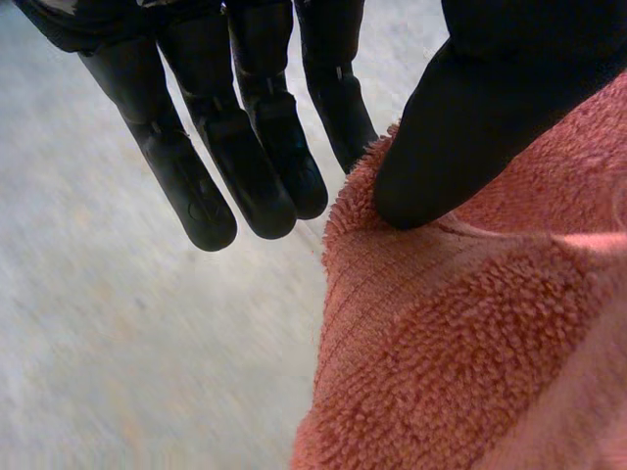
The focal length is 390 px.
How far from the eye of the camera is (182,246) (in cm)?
62.3

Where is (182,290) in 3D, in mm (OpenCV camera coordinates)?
(-199, 79, 581)

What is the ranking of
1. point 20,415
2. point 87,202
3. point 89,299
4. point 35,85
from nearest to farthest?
1. point 20,415
2. point 89,299
3. point 87,202
4. point 35,85

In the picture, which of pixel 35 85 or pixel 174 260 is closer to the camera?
pixel 174 260

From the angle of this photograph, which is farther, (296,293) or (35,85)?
(35,85)

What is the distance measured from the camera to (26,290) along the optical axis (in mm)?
586

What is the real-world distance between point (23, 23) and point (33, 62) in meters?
0.18

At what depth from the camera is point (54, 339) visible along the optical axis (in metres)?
0.55

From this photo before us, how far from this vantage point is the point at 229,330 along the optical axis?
1.798 ft

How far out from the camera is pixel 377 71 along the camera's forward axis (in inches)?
33.75

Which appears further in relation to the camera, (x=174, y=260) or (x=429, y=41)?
(x=429, y=41)

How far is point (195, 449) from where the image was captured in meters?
0.47

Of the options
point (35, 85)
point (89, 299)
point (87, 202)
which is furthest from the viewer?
point (35, 85)

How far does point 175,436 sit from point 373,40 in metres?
0.90

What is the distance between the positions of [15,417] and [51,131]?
54.6 cm

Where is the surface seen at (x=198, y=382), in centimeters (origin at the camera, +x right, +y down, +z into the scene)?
(-15.5, 19.3, 51.1)

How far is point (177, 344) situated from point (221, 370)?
0.08m

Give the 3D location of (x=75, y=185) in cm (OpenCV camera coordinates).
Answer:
(-43.4, -9.6, 69.4)

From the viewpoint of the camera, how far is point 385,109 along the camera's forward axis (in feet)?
2.60

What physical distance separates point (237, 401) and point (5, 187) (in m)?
0.59

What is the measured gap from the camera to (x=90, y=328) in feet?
1.81

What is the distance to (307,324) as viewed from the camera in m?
0.55

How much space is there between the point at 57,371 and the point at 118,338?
0.281ft
